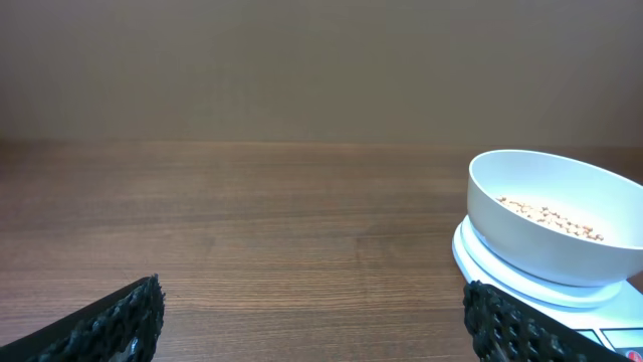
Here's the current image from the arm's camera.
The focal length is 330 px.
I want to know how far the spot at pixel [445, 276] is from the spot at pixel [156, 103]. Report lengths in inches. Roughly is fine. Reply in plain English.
Somewhere around 21 inches.
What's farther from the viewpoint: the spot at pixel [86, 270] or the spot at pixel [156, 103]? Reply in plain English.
The spot at pixel [156, 103], I'd say.
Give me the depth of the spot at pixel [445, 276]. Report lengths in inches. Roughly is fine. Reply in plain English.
Maybe 13 inches.
